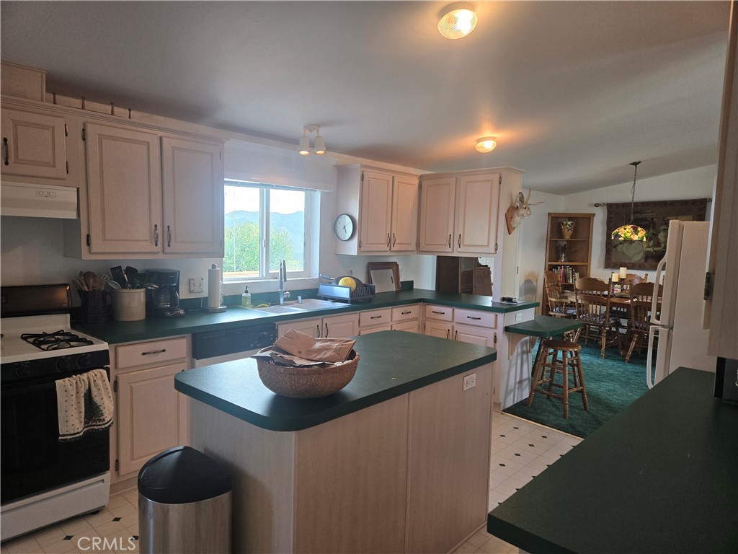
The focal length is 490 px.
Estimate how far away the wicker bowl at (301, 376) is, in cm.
180.4
